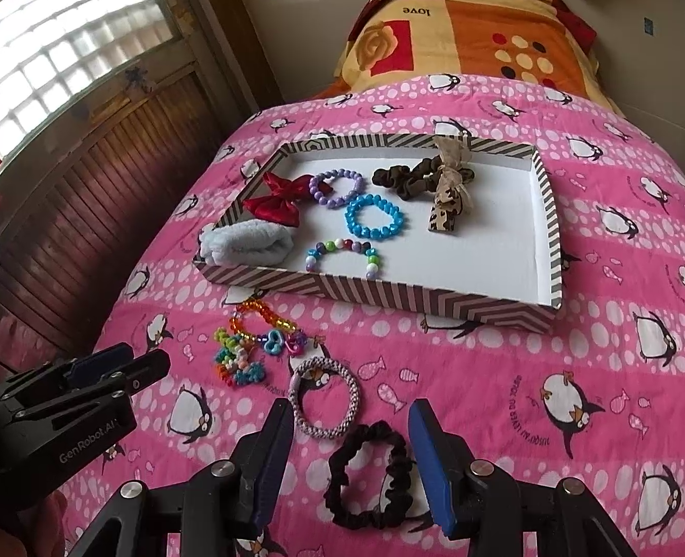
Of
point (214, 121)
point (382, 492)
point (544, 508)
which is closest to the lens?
point (544, 508)

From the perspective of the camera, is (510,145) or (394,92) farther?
(394,92)

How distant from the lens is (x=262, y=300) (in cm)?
28.6

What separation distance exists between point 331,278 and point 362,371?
0.072 m

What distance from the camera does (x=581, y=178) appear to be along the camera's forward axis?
293 millimetres

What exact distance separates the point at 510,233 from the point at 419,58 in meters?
0.420

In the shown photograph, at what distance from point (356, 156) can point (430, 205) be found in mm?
142

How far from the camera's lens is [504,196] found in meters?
0.297

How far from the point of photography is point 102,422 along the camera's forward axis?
0.304ft

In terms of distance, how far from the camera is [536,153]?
0.286 metres

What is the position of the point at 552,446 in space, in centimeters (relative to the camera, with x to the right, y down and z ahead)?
(13.6, 10.1, 14.9)

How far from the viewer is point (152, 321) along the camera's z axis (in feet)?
1.027

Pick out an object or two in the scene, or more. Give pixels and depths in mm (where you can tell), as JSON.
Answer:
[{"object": "colourful bead necklace", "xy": [261, 341]}, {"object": "silver braided band", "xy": [325, 397]}, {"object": "striped tray", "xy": [374, 292], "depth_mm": 231}, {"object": "black scrunchie", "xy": [372, 474], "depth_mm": 171}]

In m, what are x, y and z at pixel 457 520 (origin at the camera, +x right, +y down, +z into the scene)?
(0.028, 0.056, 0.055)

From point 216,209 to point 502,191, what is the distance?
1.193ft

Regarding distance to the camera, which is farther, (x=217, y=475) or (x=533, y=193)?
(x=533, y=193)

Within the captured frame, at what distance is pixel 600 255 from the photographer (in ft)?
0.746

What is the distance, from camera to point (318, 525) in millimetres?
155
